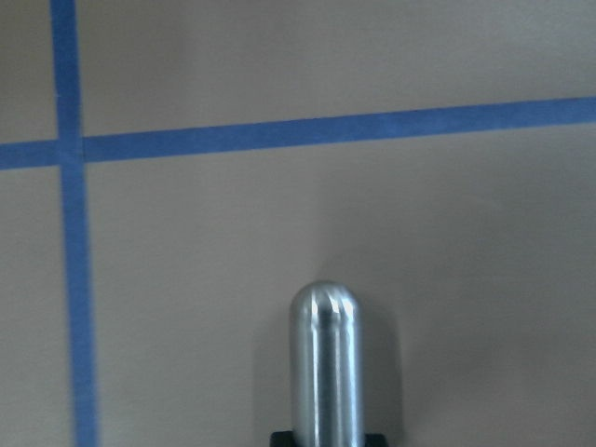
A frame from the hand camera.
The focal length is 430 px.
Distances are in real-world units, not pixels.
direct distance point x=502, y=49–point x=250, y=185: 107 millimetres
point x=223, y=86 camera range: 163 millimetres
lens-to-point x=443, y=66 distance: 162 millimetres
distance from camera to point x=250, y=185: 163 millimetres
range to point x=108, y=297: 164 millimetres
